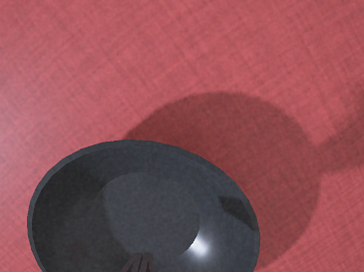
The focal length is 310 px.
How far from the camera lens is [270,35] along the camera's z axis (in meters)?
0.150

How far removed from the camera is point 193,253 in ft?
0.597

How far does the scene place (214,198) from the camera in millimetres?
163

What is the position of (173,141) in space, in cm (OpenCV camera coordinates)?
(-0.4, 0.3, 16.7)

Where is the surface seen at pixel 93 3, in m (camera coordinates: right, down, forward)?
(-0.046, -0.068, 0.144)

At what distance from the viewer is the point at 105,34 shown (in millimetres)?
149

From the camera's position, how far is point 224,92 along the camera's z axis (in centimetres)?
15.9

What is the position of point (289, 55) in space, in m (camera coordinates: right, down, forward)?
(0.057, -0.044, 0.153)

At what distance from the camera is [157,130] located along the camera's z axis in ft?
0.541

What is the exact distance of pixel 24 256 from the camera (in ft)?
0.630

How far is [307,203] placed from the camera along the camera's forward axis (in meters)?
0.180

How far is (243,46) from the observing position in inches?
5.97
